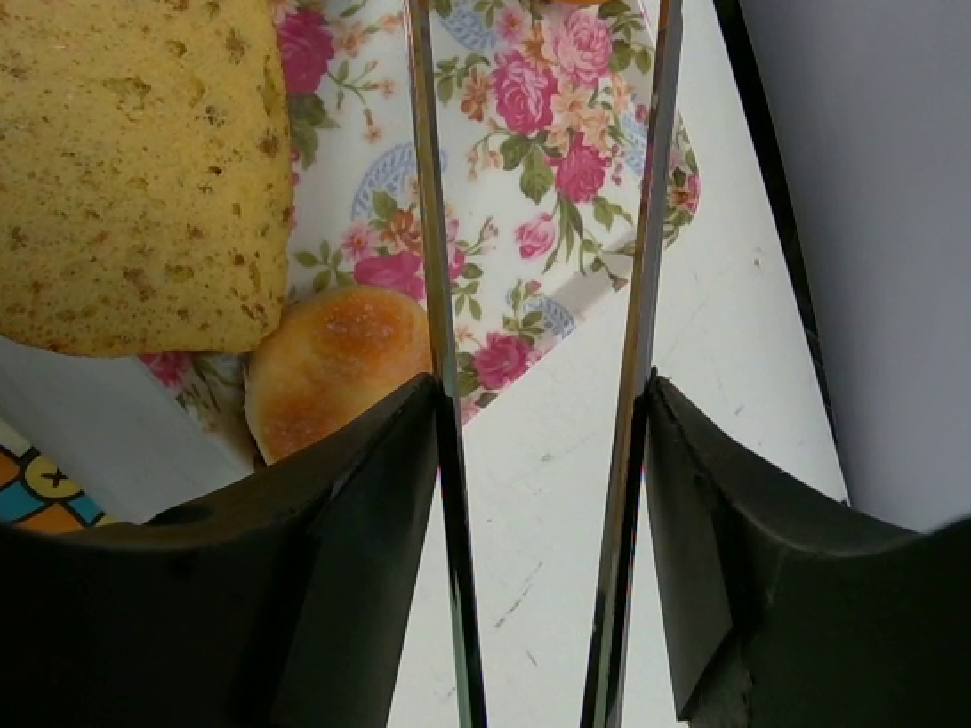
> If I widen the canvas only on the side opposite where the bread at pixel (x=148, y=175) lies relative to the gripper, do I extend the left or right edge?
right
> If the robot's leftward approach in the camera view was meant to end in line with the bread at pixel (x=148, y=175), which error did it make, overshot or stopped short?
stopped short
